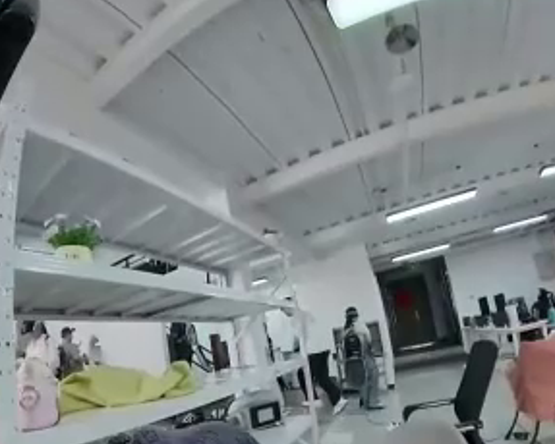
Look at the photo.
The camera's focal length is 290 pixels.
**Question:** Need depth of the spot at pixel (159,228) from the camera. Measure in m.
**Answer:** 1.523 meters or so.

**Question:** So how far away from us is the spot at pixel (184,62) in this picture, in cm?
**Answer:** 187.5 centimeters from the camera.

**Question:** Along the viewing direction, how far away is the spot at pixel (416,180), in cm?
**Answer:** The camera is 410.3 centimeters from the spot at pixel (416,180).

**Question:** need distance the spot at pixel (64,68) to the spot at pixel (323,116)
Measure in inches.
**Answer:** Close to 80.2 inches.

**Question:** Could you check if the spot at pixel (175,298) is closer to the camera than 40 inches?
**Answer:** nope

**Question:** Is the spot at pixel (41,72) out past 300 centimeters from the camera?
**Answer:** nope

